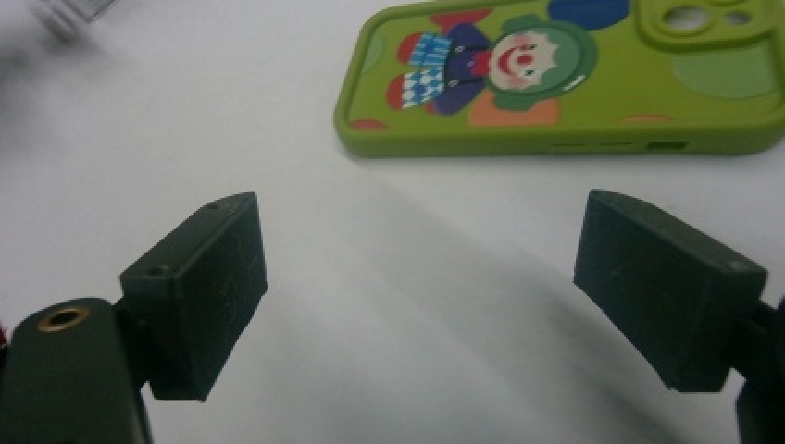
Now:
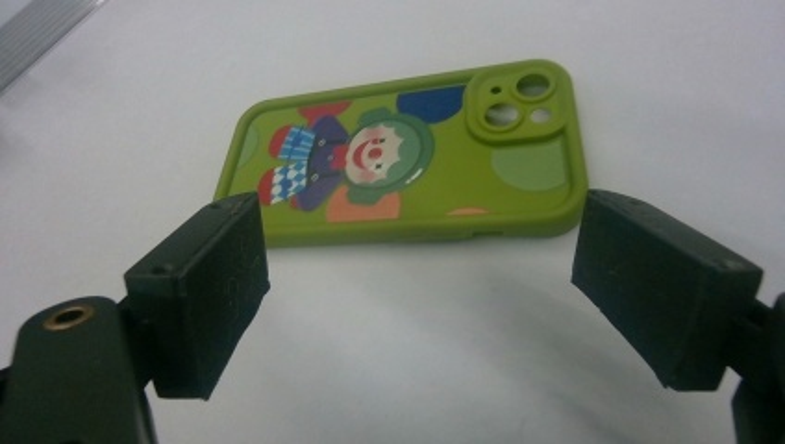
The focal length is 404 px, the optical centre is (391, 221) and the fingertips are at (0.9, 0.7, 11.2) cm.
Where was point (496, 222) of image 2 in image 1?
[681, 131]
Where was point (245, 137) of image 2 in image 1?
[369, 44]
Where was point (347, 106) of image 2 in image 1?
[487, 13]
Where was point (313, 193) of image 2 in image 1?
[453, 98]
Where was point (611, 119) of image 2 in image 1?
out of view
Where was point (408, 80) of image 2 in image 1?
out of view
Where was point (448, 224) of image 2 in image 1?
[618, 133]
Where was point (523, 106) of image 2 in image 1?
[713, 8]
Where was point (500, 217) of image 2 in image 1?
[687, 124]
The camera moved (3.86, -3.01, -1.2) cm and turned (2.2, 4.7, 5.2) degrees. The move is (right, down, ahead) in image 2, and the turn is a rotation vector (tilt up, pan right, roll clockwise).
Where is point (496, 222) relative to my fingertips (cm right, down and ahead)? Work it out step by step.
Same point in image 1: (681, 131)
Lens distortion: small
Without the rotation = (681, 131) rotated by (-2.2, -4.7, -5.2) degrees = (623, 128)
Disparity in x = 623 − 496 = 127 px
Pixels from centre = 623 − 391 = 232 px
Depth = (focal length × move right − pixels from centre × move ahead) ÷ disparity = (404 × 3.86 − 232 × (-1.2)) ÷ 127 = (1559.44 − (-278.4)) ÷ 127 = 1837.84 ÷ 127 = 14.5 cm
Right of the camera = (x − centre x) × depth ÷ focal length = (496 − 391) × 14.5 ÷ 404 = 3.8 cm
Down from the camera = (y − centre y) × depth ÷ focal length = (222 − 221) × 14.5 ÷ 404 = 0.0 cm
Offset = (right, down, depth) − fingertips = (3.8, 0.0, 14.5) − (0.9, 0.7, 11.2) = (2.9, -0.7, 3.3) cm
Between the fingers? no
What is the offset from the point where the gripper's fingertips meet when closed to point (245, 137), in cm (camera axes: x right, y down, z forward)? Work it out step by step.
Same point in image 1: (369, 44)
Lens distortion: small
Without the rotation = (369, 44) rotated by (-2.2, -4.7, -5.2) degrees = (321, 65)
Disparity in x = 321 − 245 = 76 px
Pixels from centre = 321 − 391 = -70 px
Depth = (focal length × move right − pixels from centre × move ahead) ÷ disparity = (404 × 3.86 − (-70) × (-1.2)) ÷ 76 = (1559.44 − 84) ÷ 76 = 1475.44 ÷ 76 = 19.4 cm
Right of the camera = (x − centre x) × depth ÷ focal length = (245 − 391) × 19.4 ÷ 404 = -7.0 cm
Down from the camera = (y − centre y) × depth ÷ focal length = (137 − 221) × 19.4 ÷ 404 = -4.0 cm
Offset = (right, down, depth) − fingertips = (-7.0, -4.0, 19.4) − (0.9, 0.7, 11.2) = (-7.9, -4.7, 8.2) cm
Between the fingers? no
